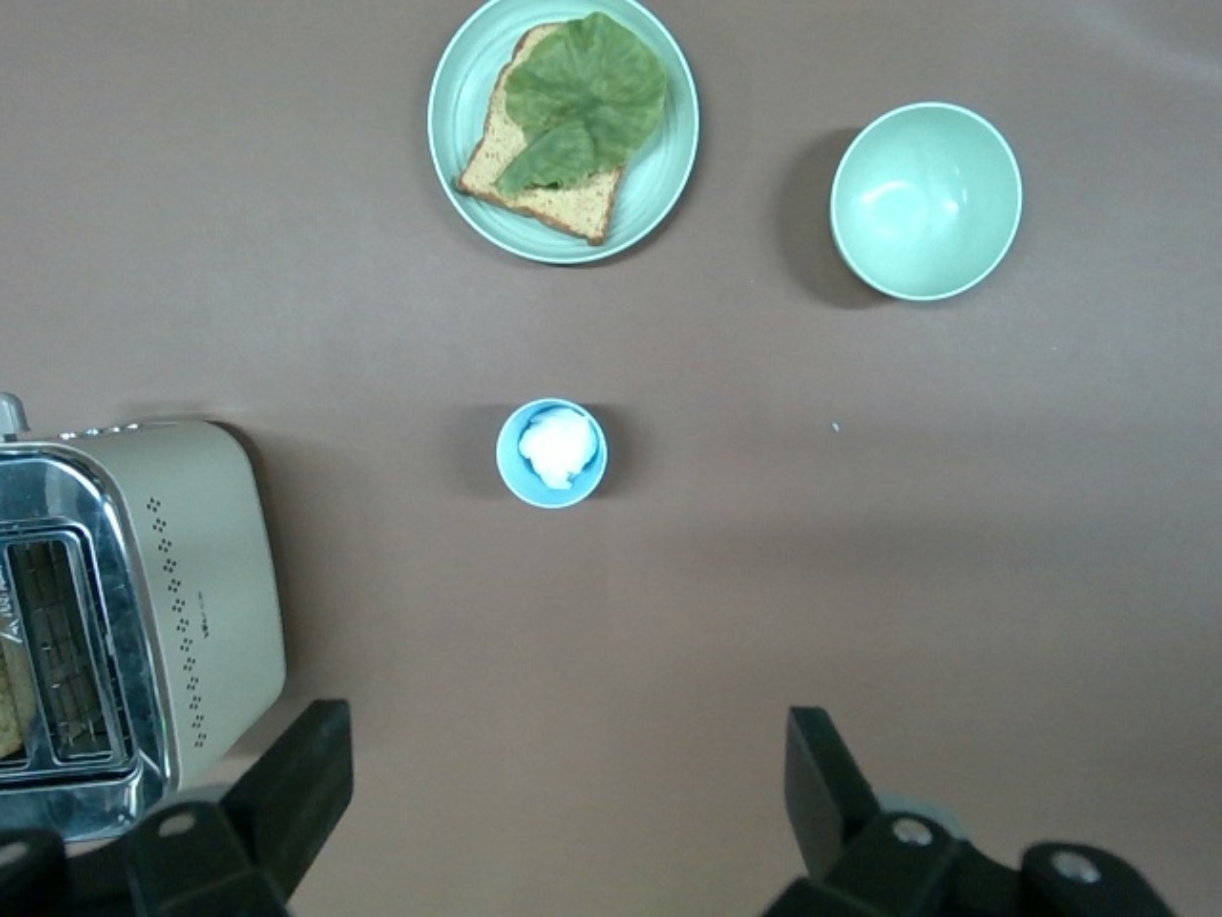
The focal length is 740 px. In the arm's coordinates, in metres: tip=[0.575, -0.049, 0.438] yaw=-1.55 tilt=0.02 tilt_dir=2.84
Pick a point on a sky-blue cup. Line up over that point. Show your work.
Sky-blue cup: pixel (516, 469)
Going straight down, the gripper lands at: (608, 485)
Error right in the picture ≈ -0.068 m
Error up in the picture ≈ 0.019 m
Picture right, in the arm's axes = (cos(yaw), sin(yaw)) = (cos(-1.55), sin(-1.55)) = (0.021, -1.000)
Picture up, in the arm's axes = (-sin(yaw), cos(yaw)) = (1.000, 0.021)
Move = error right × picture right + error up × picture up = -0.068 × (0.021, -1.000) + 0.019 × (1.000, 0.021) = (0.018, 0.068) m
Goal = tip + move = (0.575, -0.049) + (0.018, 0.068) = (0.593, 0.019) m
Length of the move = √(0.018² + 0.068²) = 0.070 m
Lined up already (within 0.02 m)? 0.070 ≥ 0.02, so no
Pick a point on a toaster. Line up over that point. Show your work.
Toaster: pixel (142, 640)
Going straight down, the gripper lands at: (608, 485)
Error right in the picture ≈ -0.277 m
Error up in the picture ≈ -0.065 m
Picture right, in the arm's axes = (cos(yaw), sin(yaw)) = (cos(-1.55), sin(-1.55)) = (0.021, -1.000)
Picture up, in the arm's axes = (-sin(yaw), cos(yaw)) = (1.000, 0.021)
Move = error right × picture right + error up × picture up = -0.277 × (0.021, -1.000) + (-0.065) × (1.000, 0.021) = (-0.071, 0.276) m
Goal = tip + move = (0.575, -0.049) + (-0.071, 0.276) = (0.504, 0.227) m
Length of the move = √((-0.071)² + 0.276²) = 0.285 m
Lined up already (within 0.02 m)? 0.285 ≥ 0.02, so no
